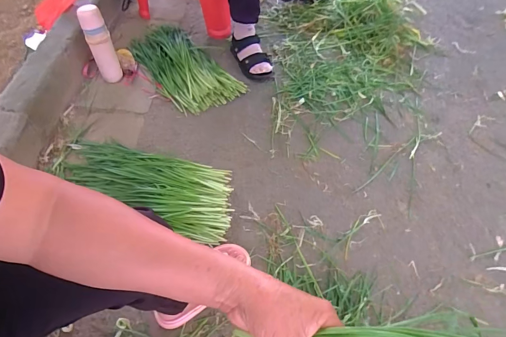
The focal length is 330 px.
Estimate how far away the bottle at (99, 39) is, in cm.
101.1
